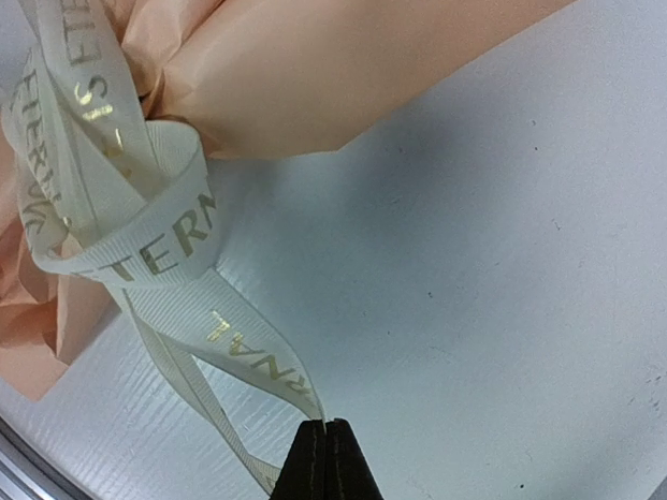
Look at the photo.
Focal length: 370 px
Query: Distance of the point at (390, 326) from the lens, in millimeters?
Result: ~161 mm
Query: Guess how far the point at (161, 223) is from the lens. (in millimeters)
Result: ~81 mm
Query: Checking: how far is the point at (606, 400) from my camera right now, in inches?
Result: ~7.3 in
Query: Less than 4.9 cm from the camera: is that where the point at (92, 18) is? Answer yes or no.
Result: no
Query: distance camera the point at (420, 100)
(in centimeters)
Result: ~15.3 cm
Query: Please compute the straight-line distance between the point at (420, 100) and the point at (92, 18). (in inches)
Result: ~5.2 in
